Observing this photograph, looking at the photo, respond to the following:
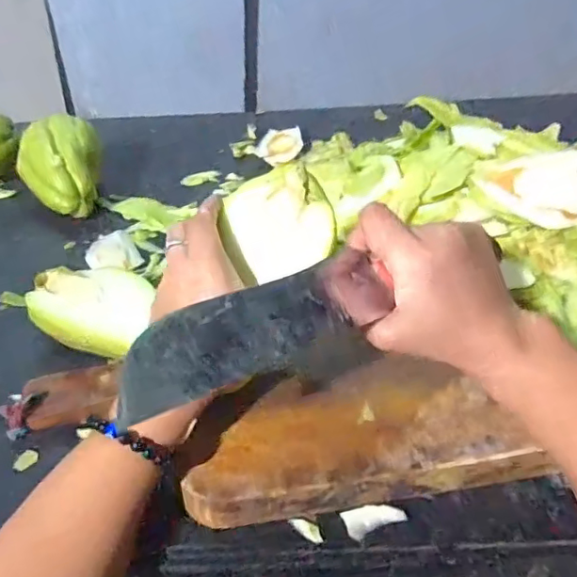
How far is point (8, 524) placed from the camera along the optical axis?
266 mm

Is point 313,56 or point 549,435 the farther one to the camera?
point 313,56

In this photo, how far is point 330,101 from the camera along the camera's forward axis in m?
1.622

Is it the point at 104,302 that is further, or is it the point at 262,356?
the point at 104,302

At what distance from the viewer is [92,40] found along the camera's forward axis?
4.885 ft

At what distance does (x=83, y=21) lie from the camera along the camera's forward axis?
1456 mm

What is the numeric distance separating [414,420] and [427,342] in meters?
0.065

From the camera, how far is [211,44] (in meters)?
1.544

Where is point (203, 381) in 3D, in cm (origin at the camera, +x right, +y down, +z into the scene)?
(-3.9, 4.3, 24.8)

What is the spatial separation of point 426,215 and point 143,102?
128.8cm

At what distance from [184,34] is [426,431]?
4.842 feet

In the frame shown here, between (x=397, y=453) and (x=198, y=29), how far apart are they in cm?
147.9

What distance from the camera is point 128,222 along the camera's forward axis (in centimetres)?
61.1

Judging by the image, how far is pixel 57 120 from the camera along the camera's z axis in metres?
0.627

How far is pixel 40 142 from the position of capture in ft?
1.993

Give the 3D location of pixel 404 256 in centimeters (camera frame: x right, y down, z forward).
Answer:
(6.2, -1.8, 31.6)

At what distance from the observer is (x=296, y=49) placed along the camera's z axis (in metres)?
1.559

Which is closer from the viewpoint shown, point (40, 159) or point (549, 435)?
point (549, 435)

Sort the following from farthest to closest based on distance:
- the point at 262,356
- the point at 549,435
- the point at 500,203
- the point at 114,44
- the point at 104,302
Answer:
the point at 114,44, the point at 500,203, the point at 104,302, the point at 549,435, the point at 262,356

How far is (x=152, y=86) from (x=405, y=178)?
1245 millimetres

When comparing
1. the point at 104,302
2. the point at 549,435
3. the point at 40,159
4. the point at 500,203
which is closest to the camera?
the point at 549,435

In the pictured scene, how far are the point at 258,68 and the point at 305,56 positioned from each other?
13.5 centimetres

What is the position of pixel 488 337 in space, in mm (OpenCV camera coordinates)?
(107, 27, 319)
